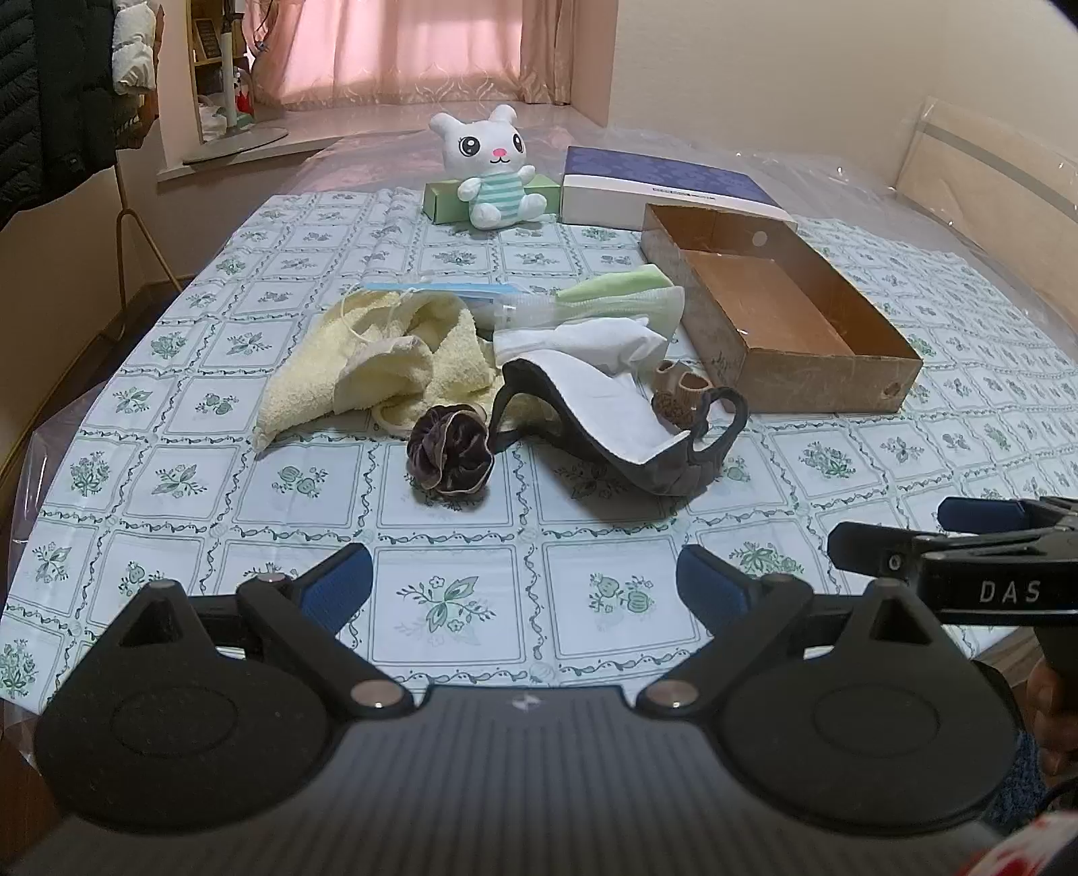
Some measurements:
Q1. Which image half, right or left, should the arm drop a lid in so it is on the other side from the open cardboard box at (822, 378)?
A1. left

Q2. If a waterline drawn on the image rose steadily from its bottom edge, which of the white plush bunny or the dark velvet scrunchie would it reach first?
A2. the dark velvet scrunchie

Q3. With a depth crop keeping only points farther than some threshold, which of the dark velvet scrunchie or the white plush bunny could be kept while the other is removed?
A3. the white plush bunny

